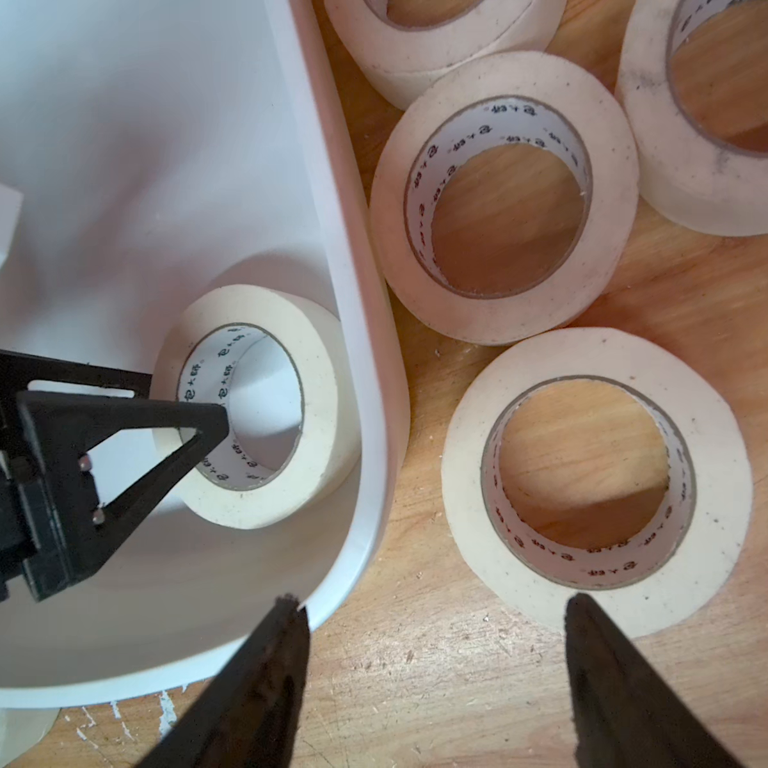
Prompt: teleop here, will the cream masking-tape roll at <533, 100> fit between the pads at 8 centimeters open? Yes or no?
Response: No

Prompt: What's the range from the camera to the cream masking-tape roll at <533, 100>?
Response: Approx. 0.181 meters

